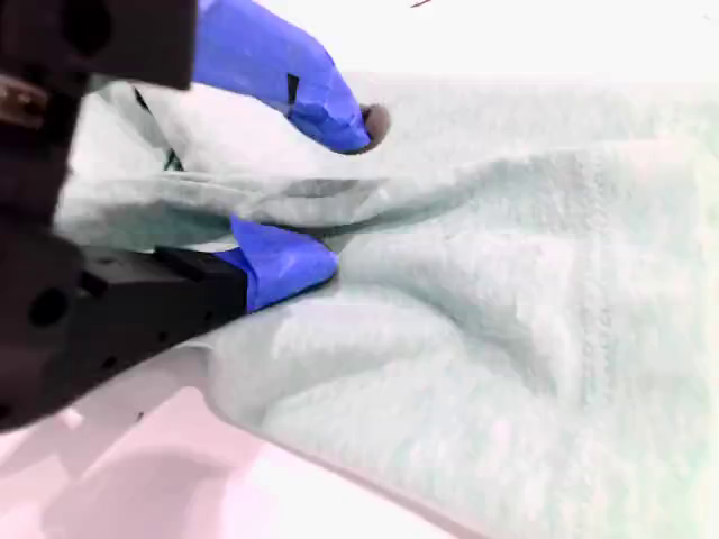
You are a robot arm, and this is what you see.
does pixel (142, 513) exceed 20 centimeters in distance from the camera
nope

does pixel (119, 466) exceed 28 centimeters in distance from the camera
nope

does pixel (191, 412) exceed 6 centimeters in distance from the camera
yep

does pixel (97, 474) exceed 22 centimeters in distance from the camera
nope

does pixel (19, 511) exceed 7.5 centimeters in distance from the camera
yep

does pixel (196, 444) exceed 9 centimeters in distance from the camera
yep

